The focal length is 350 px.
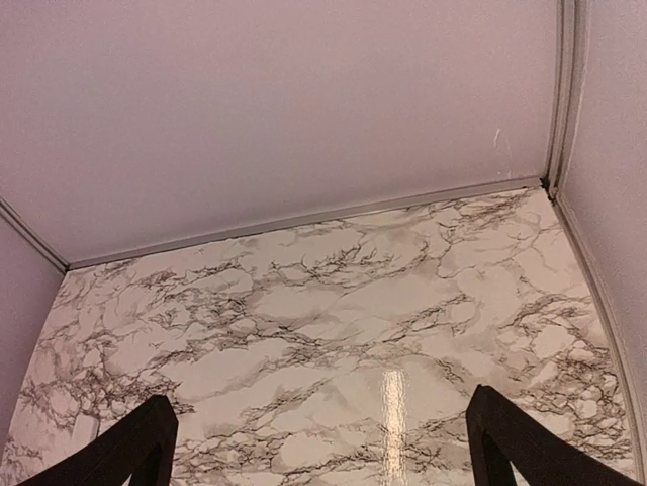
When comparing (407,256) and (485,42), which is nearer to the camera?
(485,42)

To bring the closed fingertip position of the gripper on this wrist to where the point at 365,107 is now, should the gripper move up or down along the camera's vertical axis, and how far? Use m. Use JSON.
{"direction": "up", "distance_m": 0.238}

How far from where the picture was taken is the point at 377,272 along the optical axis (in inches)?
19.48

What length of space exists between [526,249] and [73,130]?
2.529 ft

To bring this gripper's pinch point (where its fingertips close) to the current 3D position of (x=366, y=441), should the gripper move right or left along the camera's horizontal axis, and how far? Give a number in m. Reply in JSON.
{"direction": "right", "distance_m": 0.056}

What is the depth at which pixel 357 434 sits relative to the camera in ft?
1.176

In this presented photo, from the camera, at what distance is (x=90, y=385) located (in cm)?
51.6

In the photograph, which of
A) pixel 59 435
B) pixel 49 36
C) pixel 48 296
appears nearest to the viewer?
pixel 49 36

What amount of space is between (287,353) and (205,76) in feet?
1.318

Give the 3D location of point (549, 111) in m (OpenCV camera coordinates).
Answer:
(0.358, -0.197, 0.426)

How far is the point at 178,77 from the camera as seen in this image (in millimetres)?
439

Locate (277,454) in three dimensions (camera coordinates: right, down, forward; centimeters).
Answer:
(-4.6, 25.8, 36.7)

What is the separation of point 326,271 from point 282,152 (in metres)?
0.197

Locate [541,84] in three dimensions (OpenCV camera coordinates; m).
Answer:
(0.327, -0.225, 0.397)

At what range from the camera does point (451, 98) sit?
0.440 metres

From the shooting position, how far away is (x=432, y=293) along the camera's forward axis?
446mm

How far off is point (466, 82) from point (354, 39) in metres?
0.165

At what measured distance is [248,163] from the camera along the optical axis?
55.4 cm

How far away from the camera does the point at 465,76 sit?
0.411 metres

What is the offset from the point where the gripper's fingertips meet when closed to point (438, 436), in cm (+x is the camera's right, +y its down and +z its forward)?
(13.3, 16.5, 23.4)

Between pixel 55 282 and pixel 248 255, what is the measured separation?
668 mm

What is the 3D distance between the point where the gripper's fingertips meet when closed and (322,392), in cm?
34.0

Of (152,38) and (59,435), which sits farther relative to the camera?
(59,435)

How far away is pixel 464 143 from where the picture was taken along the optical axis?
1.618 ft

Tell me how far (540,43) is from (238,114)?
448 mm

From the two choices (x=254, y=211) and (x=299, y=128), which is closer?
(x=299, y=128)

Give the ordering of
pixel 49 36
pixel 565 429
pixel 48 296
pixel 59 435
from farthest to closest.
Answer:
pixel 48 296 → pixel 59 435 → pixel 49 36 → pixel 565 429
